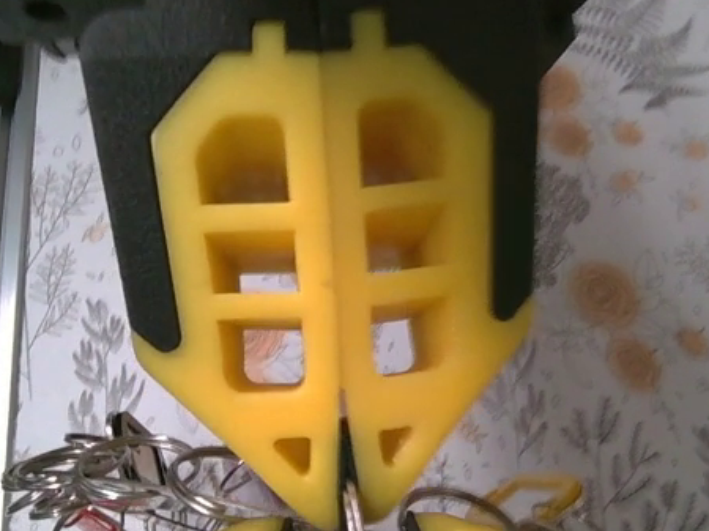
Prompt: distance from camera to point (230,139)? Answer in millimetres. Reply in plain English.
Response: The range from the camera to point (230,139) is 75 millimetres.

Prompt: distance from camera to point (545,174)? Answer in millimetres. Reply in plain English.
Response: The range from the camera to point (545,174) is 375 millimetres.

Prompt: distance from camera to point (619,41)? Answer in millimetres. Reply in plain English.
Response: The range from the camera to point (619,41) is 430 millimetres.

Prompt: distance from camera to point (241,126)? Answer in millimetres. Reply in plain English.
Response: The range from the camera to point (241,126) is 73 millimetres.

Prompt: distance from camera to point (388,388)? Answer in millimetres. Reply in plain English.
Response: The range from the camera to point (388,388) is 79 millimetres.

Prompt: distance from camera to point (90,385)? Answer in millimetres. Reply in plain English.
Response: The range from the camera to point (90,385) is 297 millimetres.

